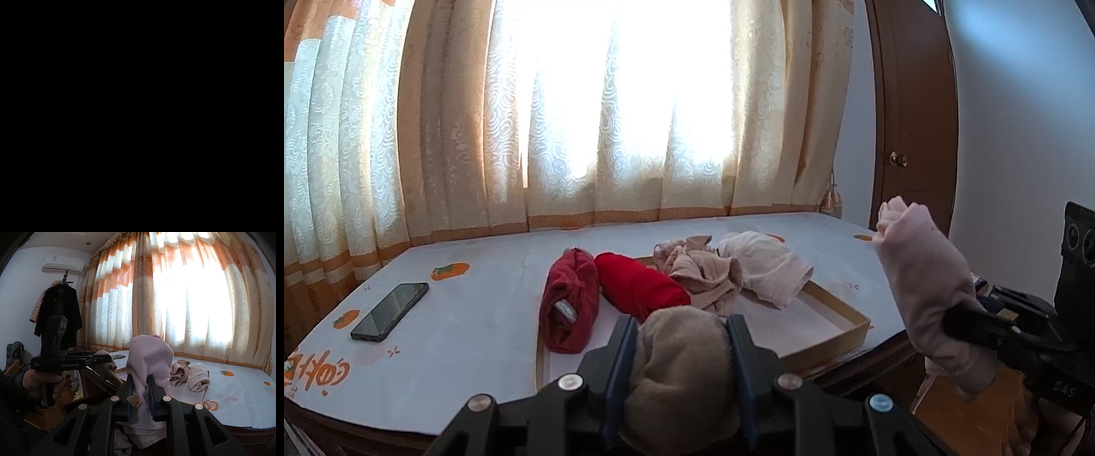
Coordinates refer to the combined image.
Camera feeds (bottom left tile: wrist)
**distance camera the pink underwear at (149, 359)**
4.7 inches.

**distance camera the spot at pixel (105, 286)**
44.1 inches.

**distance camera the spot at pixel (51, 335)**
5.4 inches.

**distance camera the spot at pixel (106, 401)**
2.9 inches.

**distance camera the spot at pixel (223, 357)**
19.8 inches.

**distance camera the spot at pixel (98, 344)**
51.9 inches.

